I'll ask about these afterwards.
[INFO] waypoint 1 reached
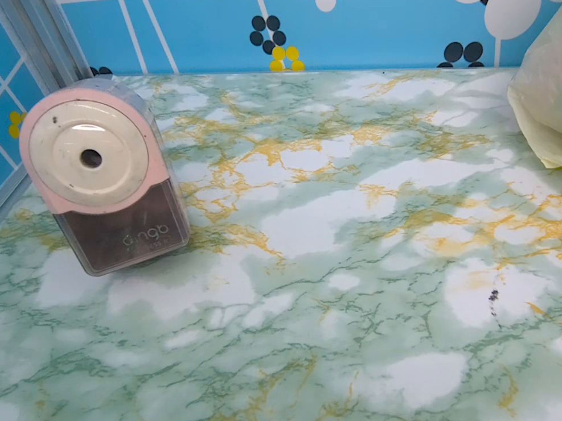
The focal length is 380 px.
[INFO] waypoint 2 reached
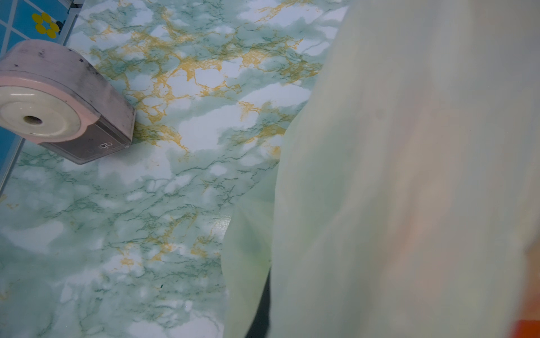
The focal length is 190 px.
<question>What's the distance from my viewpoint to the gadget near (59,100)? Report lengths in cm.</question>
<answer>~14.2 centimeters.</answer>
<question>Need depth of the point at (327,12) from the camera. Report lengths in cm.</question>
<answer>~25.5 centimeters.</answer>
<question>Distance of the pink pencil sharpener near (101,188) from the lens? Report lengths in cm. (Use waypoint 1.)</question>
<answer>~20.0 centimeters.</answer>
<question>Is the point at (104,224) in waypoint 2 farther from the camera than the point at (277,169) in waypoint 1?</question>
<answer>Nope.</answer>
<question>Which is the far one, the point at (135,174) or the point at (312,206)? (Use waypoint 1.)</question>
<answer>The point at (312,206).</answer>
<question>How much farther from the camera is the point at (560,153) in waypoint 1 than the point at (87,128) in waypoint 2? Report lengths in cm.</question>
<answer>8.7 centimeters.</answer>
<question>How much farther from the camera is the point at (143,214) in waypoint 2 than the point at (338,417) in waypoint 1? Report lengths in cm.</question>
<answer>2.8 centimeters.</answer>
